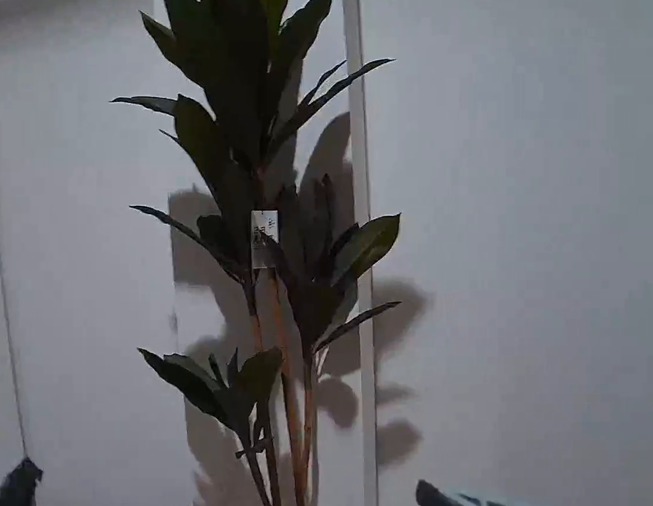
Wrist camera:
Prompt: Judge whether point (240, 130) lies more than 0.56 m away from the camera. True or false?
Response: true

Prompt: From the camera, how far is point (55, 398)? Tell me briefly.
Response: 1.86 m.

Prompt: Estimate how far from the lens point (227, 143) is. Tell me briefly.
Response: Point (227, 143) sits about 1.21 m away.

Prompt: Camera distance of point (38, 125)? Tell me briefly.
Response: Close to 1.80 m.

